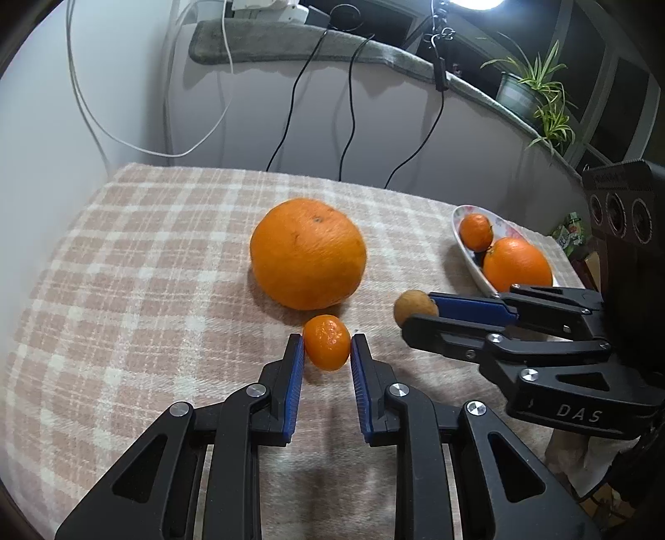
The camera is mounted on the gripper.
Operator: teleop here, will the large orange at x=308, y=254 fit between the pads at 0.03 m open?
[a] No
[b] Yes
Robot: [a] No
